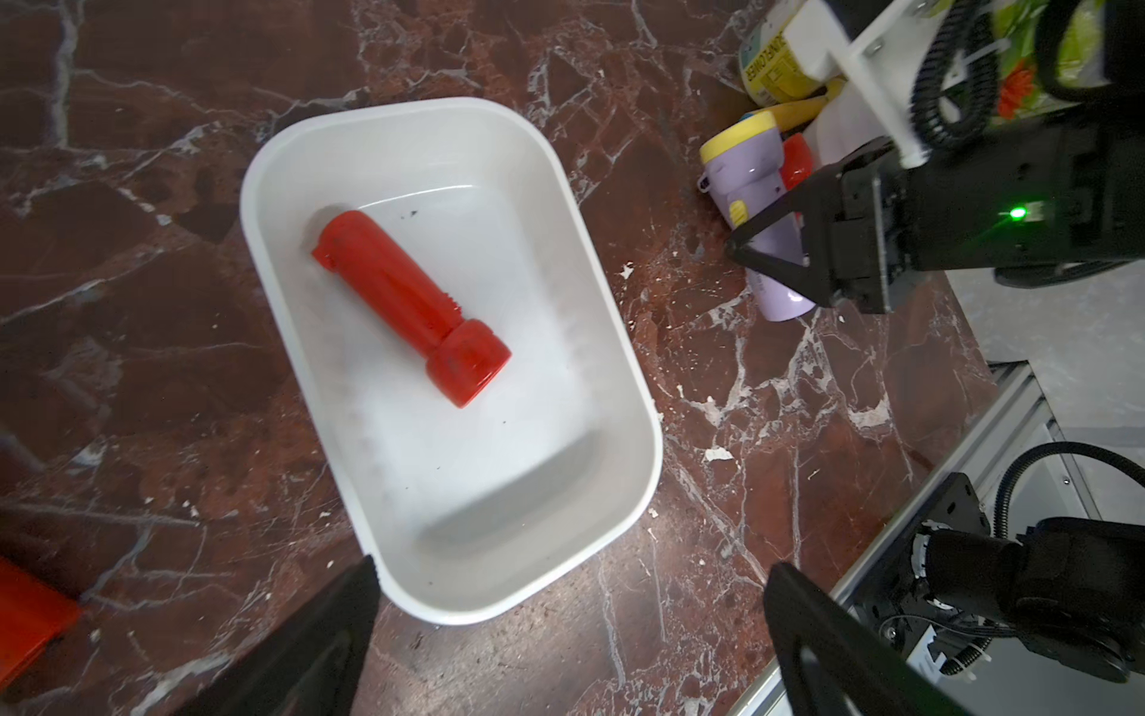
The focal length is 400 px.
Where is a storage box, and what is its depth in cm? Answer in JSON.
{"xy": [620, 347], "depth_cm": 24.2}
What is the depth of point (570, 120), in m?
0.328
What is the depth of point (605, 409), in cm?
28.0
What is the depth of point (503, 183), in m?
0.279
